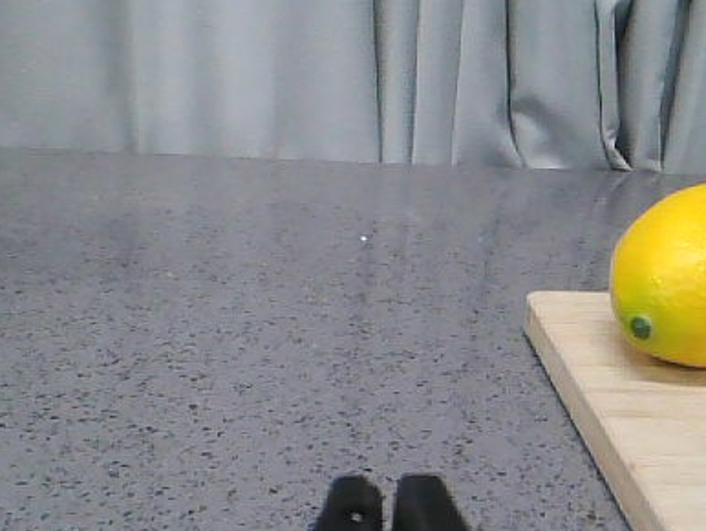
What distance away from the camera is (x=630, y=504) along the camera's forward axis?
27.8 cm

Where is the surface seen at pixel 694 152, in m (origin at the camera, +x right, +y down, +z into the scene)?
(0.281, -0.093, 0.739)

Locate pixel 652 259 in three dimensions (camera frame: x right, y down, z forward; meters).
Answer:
(0.111, -0.002, 0.331)

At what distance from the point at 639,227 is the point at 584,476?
103 millimetres

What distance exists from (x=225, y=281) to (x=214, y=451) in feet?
0.555

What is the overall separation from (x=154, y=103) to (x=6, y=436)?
1.499ft

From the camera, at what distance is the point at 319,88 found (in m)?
0.726

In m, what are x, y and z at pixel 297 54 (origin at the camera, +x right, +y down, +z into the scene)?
(-0.044, -0.166, 0.718)

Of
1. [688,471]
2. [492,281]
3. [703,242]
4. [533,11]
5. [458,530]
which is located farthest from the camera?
[533,11]

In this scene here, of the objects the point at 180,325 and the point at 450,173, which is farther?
the point at 450,173

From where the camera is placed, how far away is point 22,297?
0.445 m

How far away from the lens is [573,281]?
49.6 centimetres

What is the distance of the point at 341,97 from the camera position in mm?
729

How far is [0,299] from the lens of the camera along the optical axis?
0.441 meters

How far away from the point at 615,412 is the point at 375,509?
23.0cm

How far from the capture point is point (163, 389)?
0.360 m

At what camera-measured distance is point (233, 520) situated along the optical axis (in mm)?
279

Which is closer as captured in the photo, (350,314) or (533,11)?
(350,314)

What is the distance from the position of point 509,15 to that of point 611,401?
1.523ft

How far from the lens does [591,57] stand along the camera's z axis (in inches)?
27.65

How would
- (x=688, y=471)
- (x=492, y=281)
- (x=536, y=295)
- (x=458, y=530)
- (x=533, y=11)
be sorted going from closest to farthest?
(x=458, y=530)
(x=688, y=471)
(x=536, y=295)
(x=492, y=281)
(x=533, y=11)

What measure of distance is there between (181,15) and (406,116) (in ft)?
0.631

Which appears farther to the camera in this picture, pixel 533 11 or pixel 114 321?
pixel 533 11
